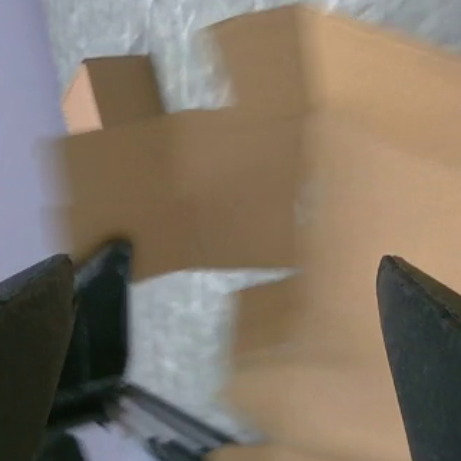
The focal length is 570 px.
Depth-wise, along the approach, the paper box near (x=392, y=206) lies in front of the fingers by 3.7 in.
